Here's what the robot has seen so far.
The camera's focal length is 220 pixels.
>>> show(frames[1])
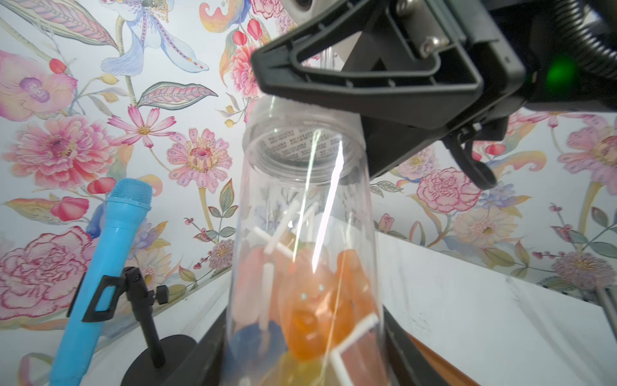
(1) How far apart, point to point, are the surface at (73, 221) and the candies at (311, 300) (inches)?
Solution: Around 20.1 in.
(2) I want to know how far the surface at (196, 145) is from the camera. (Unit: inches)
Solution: Close to 20.0 in.
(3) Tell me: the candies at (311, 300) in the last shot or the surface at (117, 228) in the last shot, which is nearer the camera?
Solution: That's the candies at (311, 300) in the last shot.
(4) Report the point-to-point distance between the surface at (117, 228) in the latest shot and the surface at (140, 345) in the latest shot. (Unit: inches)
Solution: Just about 10.7 in.
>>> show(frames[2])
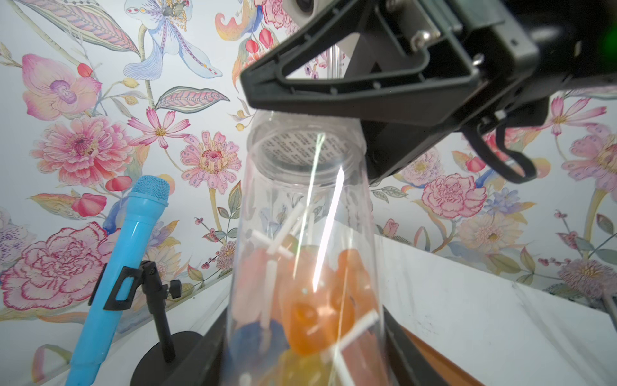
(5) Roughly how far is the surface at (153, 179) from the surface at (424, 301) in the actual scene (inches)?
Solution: It's about 22.3 in.
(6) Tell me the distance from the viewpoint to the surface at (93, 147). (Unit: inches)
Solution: Roughly 14.9 in from the viewpoint.
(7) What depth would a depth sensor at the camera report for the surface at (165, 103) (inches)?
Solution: Estimated at 17.6 in.
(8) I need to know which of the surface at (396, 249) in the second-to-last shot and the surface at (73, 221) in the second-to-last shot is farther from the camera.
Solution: The surface at (396, 249) in the second-to-last shot is further away.
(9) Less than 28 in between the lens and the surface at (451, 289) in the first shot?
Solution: yes
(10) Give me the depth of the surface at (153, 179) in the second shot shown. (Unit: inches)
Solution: The camera is 12.2 in from the surface at (153, 179) in the second shot shown.
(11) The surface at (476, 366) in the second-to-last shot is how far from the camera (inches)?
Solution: 13.7 in, roughly.
